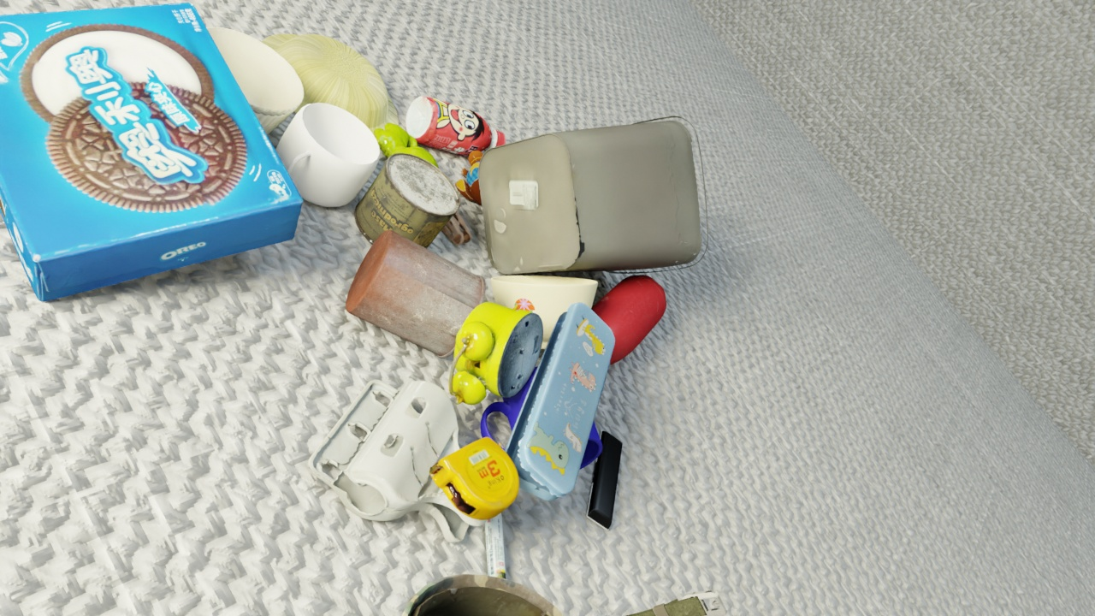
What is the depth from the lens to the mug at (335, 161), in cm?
80.4
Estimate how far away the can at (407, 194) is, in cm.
84.2
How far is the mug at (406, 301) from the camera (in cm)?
76.5
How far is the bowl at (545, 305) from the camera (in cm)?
87.1
